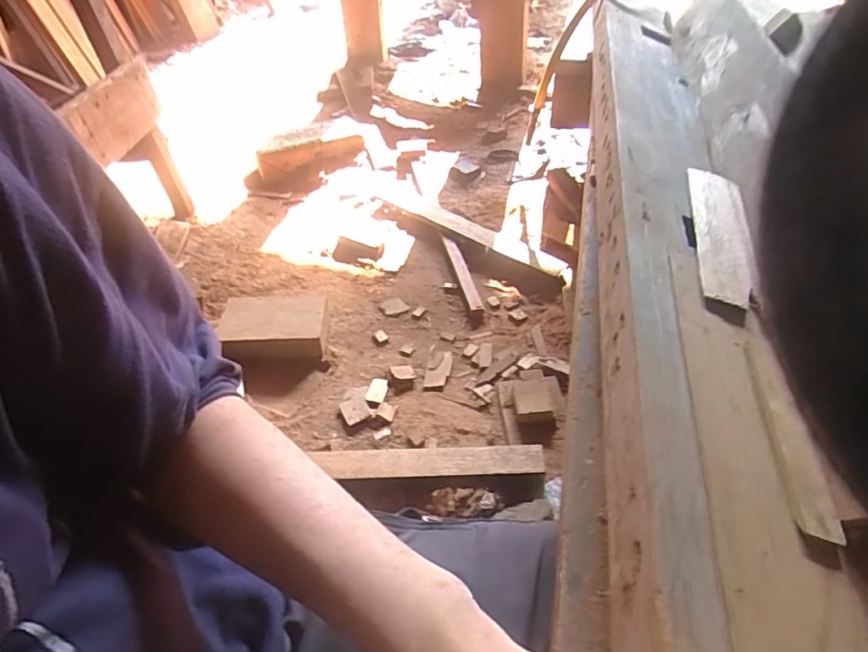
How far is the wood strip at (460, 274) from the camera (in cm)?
106.9
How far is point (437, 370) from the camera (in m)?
0.897
